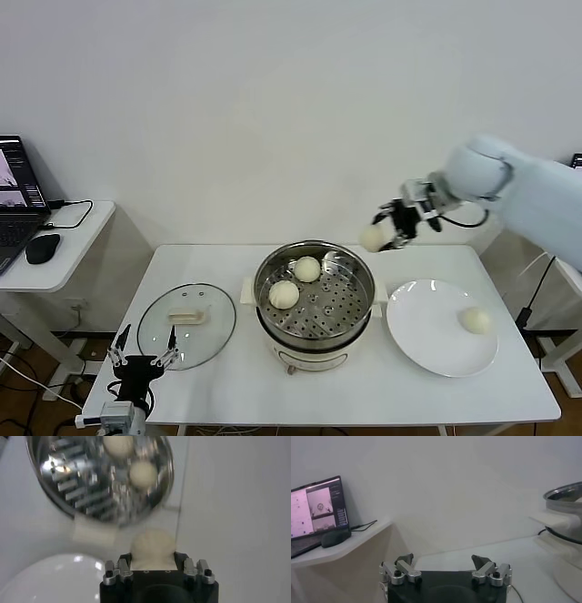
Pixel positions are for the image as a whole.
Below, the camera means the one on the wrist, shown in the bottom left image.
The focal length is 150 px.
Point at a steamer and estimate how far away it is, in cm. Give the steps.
Pixel: (95, 477)
Opposite edges: (39, 481), (173, 481)
Size in the image = 173 - 39 = 134 px
Physical size ≈ 28.7 cm
Depth = focal length * physical size / size in the image = 150 * 28.7 / 134 = 32.1 cm
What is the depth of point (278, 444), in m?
1.006
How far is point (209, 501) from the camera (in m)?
0.703
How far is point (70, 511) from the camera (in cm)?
32.0
